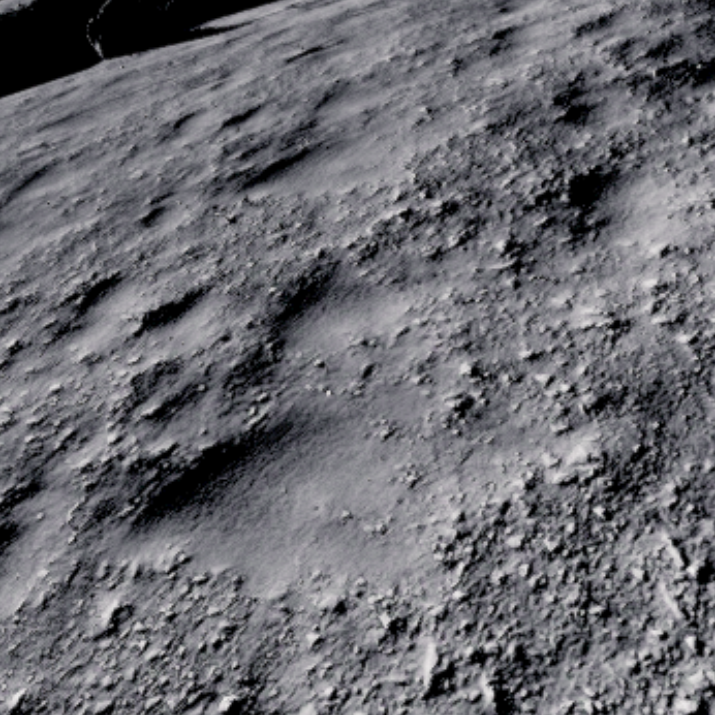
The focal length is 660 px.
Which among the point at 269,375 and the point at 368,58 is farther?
the point at 368,58

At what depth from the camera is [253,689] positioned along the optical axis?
2.72 m

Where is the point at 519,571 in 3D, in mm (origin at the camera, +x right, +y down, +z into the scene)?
(681, 932, 2933)

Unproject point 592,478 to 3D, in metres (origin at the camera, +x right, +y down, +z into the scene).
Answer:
(1.06, 0.57, 3.24)

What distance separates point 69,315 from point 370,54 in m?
5.72

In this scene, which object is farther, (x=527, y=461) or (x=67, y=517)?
(x=67, y=517)

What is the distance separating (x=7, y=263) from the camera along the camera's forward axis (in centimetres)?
679

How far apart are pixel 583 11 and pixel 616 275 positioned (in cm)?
542

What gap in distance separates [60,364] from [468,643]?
381cm

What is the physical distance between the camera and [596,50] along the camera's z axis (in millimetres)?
7331

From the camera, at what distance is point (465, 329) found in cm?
427

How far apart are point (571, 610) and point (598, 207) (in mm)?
3186

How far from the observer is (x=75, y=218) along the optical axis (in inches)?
287

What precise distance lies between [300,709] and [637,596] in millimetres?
1426

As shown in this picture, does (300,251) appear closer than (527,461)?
No

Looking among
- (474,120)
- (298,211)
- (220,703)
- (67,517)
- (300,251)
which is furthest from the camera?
(474,120)

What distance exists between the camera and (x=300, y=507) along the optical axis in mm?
3435

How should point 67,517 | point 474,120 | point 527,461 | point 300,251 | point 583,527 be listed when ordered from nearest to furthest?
point 583,527 → point 527,461 → point 67,517 → point 300,251 → point 474,120

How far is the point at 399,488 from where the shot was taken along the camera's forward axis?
341 cm

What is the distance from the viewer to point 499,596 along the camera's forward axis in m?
2.86

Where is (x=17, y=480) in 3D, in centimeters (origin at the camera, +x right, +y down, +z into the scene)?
(-226, 81, 406)

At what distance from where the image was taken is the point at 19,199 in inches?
323

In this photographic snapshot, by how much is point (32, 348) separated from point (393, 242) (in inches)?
123
